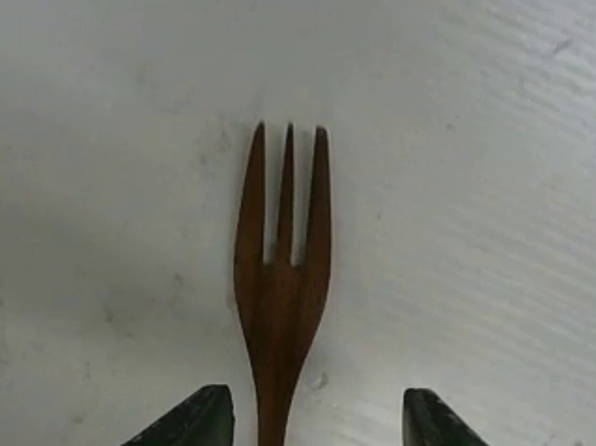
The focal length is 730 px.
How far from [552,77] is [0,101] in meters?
0.131

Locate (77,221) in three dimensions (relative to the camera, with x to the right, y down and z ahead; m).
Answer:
(-0.054, 0.000, 0.187)

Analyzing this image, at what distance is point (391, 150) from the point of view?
180mm

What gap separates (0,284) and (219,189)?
0.061 meters

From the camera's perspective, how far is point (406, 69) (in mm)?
178

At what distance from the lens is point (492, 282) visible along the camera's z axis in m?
0.183

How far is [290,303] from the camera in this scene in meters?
0.184

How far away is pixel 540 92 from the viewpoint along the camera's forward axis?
17.7 centimetres

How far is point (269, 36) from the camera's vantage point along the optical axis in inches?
7.03

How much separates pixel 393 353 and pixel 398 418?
0.72 inches

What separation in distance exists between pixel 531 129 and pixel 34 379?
0.464 feet

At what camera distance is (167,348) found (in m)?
0.190

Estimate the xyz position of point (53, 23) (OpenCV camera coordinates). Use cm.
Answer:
(-5.6, -4.6, 18.1)

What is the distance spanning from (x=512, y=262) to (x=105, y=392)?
0.364ft

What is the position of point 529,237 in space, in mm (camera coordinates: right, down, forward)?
(58, 4, 181)

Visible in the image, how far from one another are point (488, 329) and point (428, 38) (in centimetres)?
7.3

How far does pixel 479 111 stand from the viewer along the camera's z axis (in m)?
0.178

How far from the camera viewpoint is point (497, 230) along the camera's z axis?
0.181m
